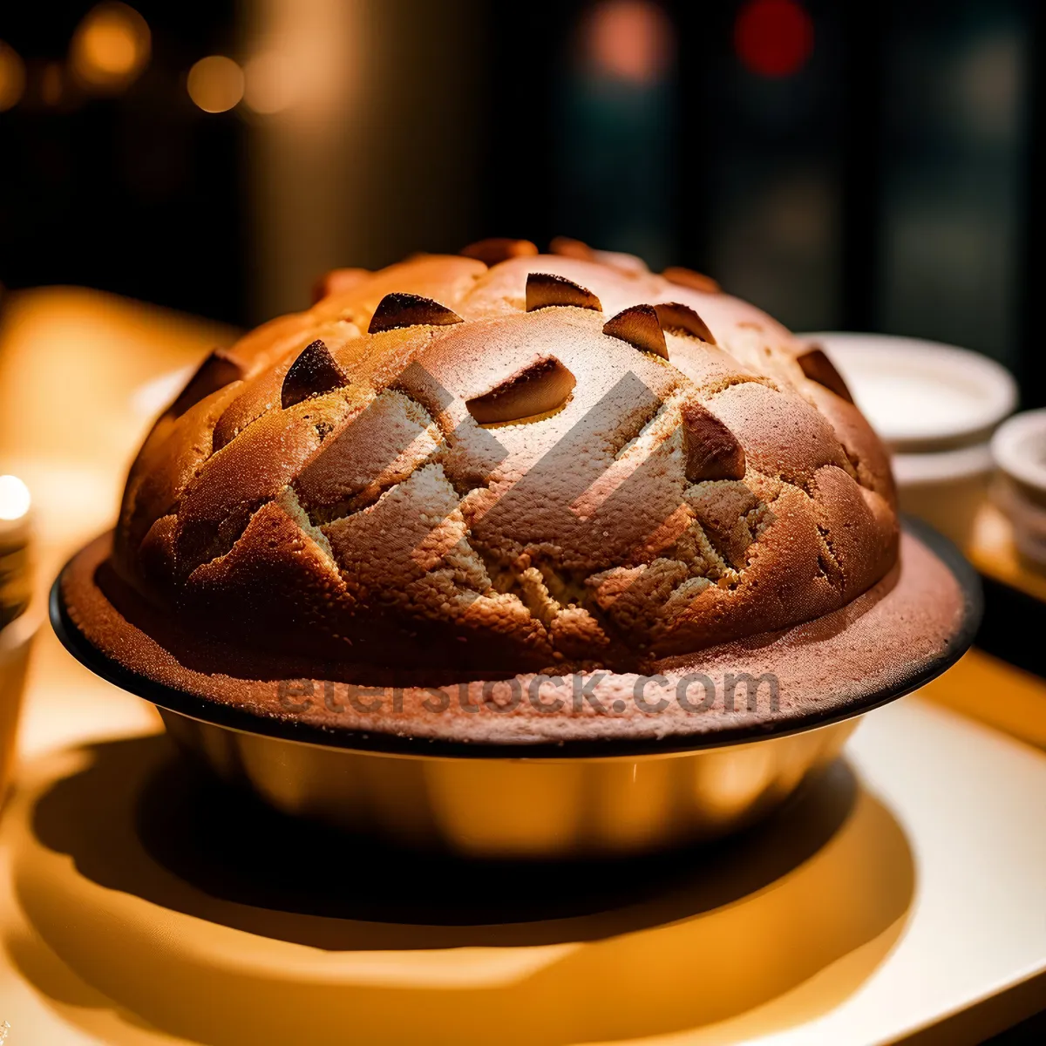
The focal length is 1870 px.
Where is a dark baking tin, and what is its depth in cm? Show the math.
Pixel: (539, 749)
Endpoints: (88, 668), (967, 648)
Span in pixels = √((967 - 88)² + (668 - 648)²) = 879 px
Actual span ≈ 21.8 cm
Distance = focal length × actual span / span in pixels = 1870 × 21.8 / 879 = 46.4 cm
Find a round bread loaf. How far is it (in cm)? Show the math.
Pixel: (507, 472)
Endpoints: (125, 498), (884, 460)
Span in pixels = √((884 - 125)² + (498 - 460)²) = 760 px
Actual span ≈ 19.6 cm
Distance = focal length × actual span / span in pixels = 1870 × 19.6 / 760 = 48.2 cm
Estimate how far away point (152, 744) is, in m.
0.587
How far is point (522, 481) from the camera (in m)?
0.468
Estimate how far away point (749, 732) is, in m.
0.453
